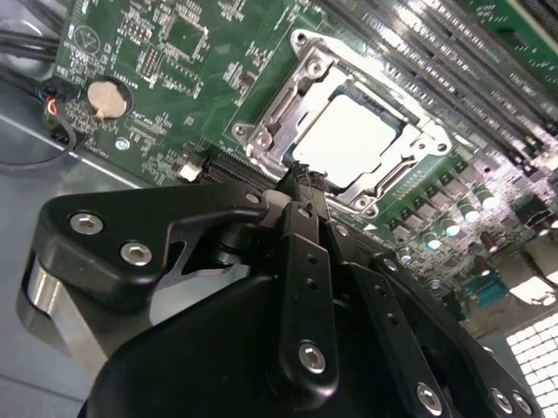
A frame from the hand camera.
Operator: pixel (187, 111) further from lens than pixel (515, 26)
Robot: Yes
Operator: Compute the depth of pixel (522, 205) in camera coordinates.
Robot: About 8.0 inches
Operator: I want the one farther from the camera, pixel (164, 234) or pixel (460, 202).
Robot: Pixel (460, 202)
